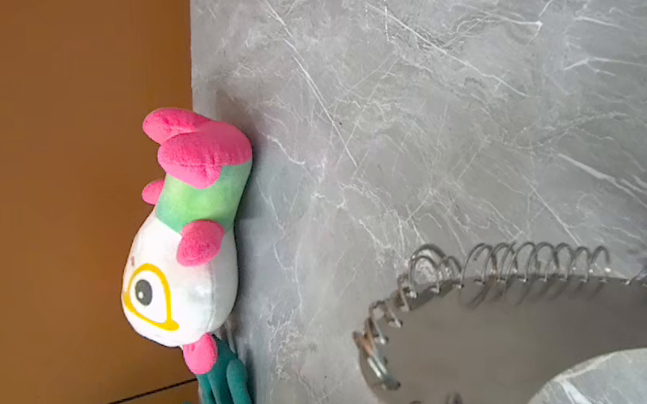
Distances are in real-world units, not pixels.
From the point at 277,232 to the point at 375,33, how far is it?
0.612 ft

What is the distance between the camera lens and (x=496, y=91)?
0.285 meters

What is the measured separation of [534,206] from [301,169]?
0.222 metres

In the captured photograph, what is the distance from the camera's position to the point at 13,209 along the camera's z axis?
23.24 inches

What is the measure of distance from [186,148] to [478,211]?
0.796ft

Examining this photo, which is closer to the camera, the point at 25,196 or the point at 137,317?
the point at 137,317

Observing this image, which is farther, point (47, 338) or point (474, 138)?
point (47, 338)

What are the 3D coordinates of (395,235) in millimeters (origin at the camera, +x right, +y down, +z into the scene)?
(50, 20, 358)

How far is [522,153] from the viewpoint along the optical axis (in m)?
0.272

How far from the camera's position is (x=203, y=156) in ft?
1.478

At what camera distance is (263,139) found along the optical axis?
1.624 ft

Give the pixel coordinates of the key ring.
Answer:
(524, 323)

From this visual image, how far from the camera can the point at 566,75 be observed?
0.248 meters

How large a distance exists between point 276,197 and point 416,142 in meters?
0.172

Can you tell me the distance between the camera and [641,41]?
0.707 feet

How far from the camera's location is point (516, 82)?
0.274 metres

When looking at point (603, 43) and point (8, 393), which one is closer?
point (603, 43)

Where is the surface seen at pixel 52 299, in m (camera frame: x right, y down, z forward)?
(-0.252, 0.083, 0.607)
